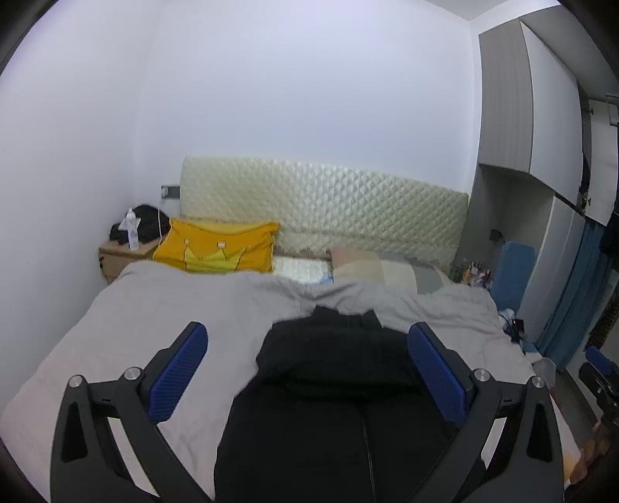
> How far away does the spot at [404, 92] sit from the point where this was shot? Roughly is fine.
Roughly 42in
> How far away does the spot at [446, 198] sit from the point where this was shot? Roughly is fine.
Roughly 48in
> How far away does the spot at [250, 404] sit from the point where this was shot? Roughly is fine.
Roughly 17in
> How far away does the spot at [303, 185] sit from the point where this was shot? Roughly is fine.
Roughly 48in
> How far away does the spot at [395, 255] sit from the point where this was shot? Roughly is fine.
Roughly 49in
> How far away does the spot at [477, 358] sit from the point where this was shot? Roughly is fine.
Roughly 24in
